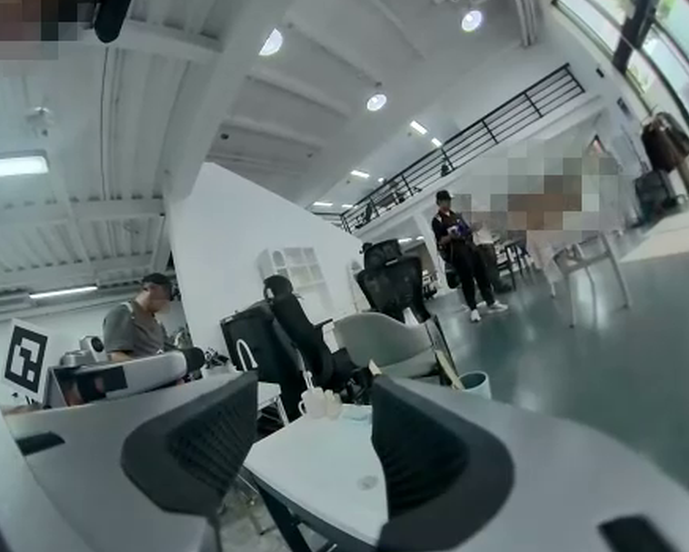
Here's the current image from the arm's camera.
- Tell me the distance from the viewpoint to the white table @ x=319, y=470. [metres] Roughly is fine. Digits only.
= 0.5
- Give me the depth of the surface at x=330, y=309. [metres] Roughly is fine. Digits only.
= 3.8
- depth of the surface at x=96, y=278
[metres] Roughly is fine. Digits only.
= 2.7
